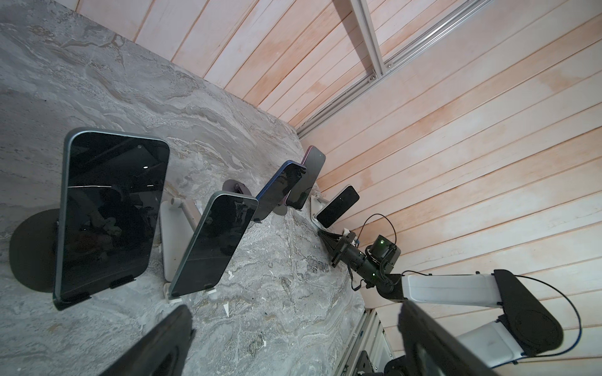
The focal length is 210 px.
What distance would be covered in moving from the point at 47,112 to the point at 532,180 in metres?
1.03

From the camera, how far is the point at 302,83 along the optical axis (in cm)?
69.2

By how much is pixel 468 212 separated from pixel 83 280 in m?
0.88

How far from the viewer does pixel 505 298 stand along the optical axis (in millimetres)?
387

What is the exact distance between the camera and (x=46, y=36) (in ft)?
0.93

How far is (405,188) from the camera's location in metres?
0.75

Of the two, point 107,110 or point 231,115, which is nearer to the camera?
point 107,110

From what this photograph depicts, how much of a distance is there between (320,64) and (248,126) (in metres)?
0.29

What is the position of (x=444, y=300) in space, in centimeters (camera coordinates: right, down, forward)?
(32.7, 21.7, 45.9)

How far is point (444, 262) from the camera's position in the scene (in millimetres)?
701

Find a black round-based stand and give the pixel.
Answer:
[29, 248]

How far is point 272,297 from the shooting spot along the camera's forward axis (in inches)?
16.20

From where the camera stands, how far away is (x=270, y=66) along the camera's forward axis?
1.907ft

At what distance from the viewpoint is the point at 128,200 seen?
189 mm

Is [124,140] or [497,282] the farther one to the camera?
[497,282]

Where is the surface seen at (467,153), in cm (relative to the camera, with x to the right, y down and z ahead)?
(54.6, -12.2, 66.4)

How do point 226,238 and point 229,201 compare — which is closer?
point 229,201

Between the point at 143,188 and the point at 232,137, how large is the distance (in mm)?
351
